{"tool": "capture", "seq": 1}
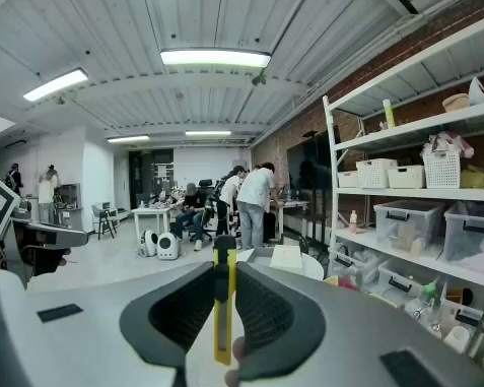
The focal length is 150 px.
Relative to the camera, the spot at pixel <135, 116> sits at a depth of 10.2 feet.
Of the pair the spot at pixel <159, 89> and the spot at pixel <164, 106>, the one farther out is the spot at pixel <164, 106>.
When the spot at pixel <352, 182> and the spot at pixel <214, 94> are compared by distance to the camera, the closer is the spot at pixel <352, 182>.
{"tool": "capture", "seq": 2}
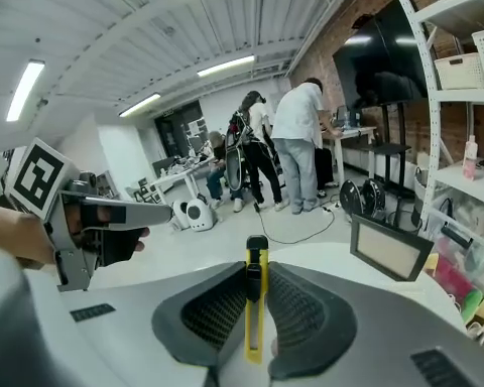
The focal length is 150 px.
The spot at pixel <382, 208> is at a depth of 3.1 feet.
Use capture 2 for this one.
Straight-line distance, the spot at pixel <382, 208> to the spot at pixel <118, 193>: 16.2 feet.
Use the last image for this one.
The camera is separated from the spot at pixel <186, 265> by 4.9 feet.
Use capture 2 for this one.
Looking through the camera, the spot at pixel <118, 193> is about 11.1 feet away.
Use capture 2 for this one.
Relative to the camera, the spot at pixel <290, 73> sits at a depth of 12.5 feet.
